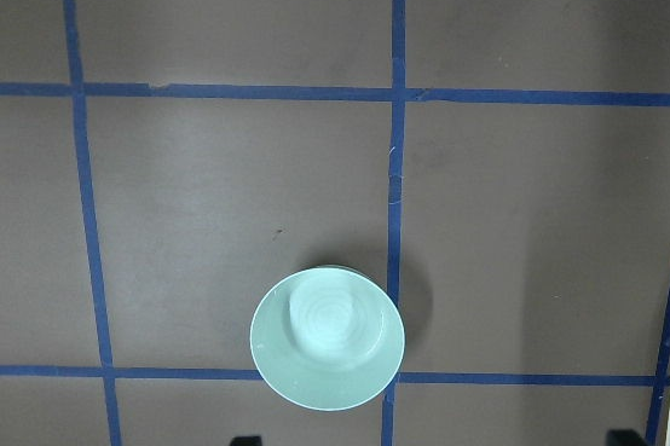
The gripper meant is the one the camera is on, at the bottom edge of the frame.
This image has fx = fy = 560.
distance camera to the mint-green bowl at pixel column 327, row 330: 47.2 cm
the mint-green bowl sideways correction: Left 6.5 cm
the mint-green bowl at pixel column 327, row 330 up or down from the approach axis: Down
